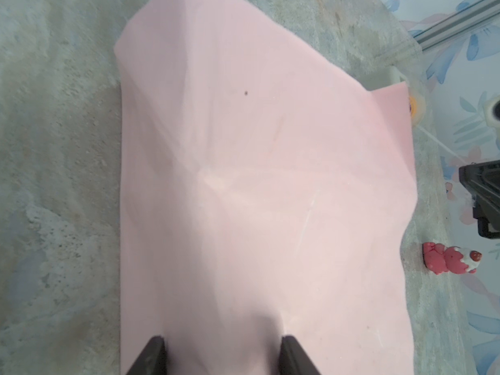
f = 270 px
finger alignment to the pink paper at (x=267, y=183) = 0.6 in right / 1.9 in up
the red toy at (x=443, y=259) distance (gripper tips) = 17.4 in
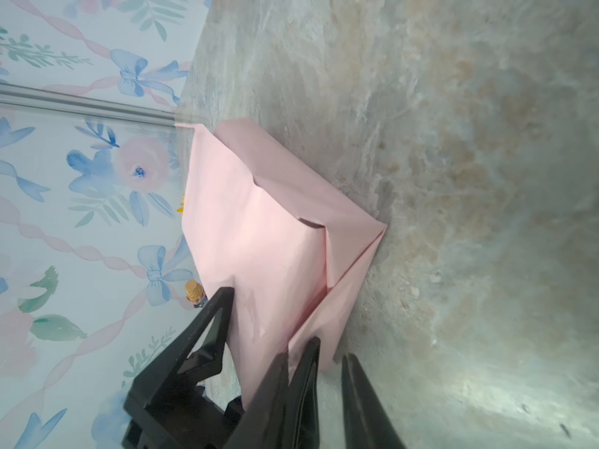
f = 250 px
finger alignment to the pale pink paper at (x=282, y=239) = 0.6 in left / 0.9 in up
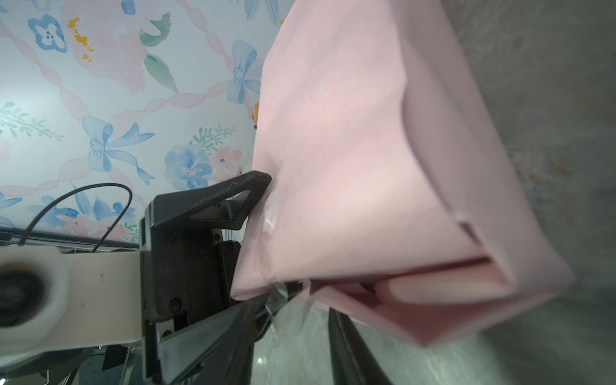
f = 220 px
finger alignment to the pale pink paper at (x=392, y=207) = 0.8 in right / 2.6 in up
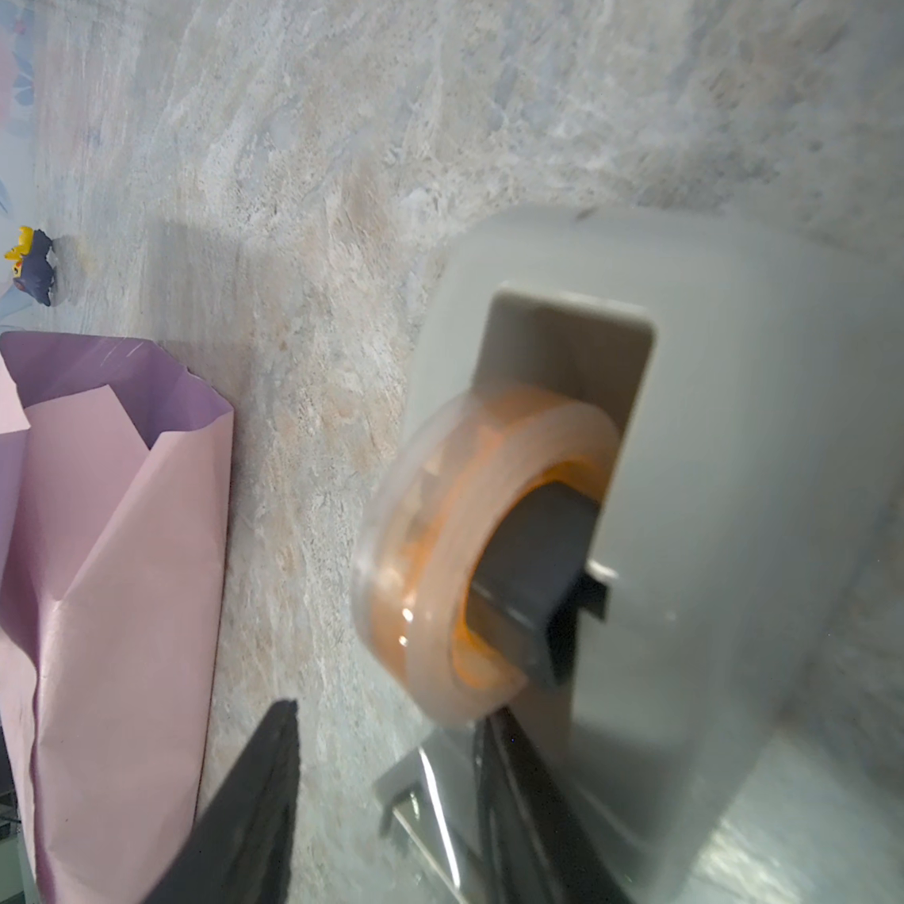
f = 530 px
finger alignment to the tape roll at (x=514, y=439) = 0.7 in right / 2.2 in up
